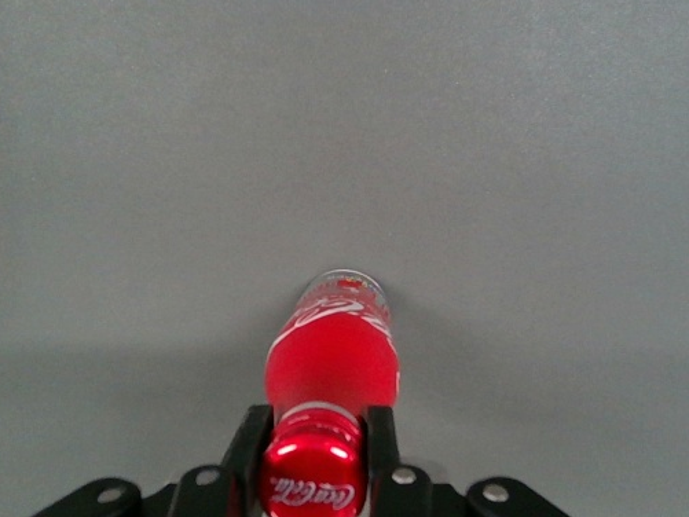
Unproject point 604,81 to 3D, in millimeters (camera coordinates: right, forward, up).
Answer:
(147, 296, 100)

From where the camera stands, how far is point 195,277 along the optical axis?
1.022 feet

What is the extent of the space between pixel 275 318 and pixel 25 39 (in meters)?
0.213

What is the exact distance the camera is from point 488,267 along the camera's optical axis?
1.016 ft

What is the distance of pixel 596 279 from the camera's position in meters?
0.310

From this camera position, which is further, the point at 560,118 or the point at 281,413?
the point at 560,118

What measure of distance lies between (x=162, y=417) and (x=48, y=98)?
0.198 m

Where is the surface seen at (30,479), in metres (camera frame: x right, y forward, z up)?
(-0.195, 0.328, -0.137)

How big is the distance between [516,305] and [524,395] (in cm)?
5.5

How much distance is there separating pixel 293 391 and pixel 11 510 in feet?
0.909

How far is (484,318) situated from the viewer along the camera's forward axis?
31.3 cm

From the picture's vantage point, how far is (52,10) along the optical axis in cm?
29.4

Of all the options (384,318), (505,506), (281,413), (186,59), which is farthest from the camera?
(186,59)

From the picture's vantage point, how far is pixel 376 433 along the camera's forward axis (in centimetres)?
12.9

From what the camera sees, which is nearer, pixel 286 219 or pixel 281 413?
pixel 281 413

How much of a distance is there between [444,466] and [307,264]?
0.150 m

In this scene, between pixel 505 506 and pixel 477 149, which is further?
pixel 477 149

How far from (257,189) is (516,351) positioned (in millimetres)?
180

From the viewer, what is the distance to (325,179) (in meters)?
0.304

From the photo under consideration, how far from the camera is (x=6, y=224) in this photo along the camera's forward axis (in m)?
0.309

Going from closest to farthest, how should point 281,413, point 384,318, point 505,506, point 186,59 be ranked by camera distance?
1. point 505,506
2. point 281,413
3. point 384,318
4. point 186,59

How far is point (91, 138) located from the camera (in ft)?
0.992

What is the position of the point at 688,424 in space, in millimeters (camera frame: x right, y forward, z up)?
(210, 321, -101)
